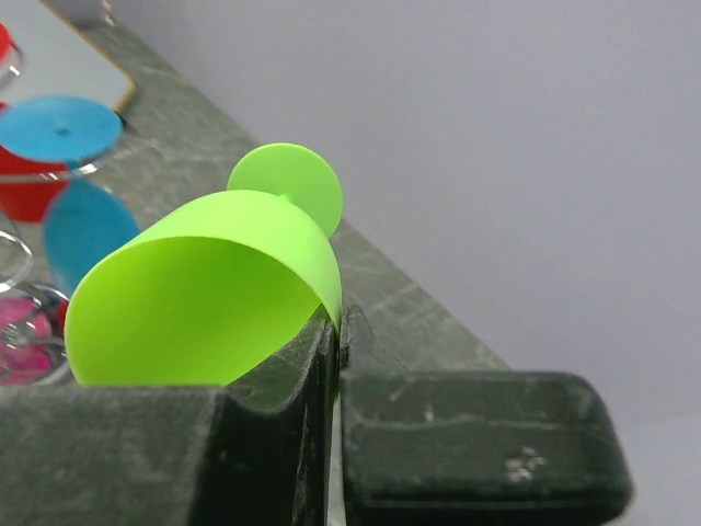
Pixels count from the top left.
far object the point at x=197, y=195 vs the point at x=504, y=117	the point at x=197, y=195
the point at x=197, y=195 ↔ the point at x=474, y=260 distance	18.1 inches
the point at x=474, y=260 depth value	26.4 inches
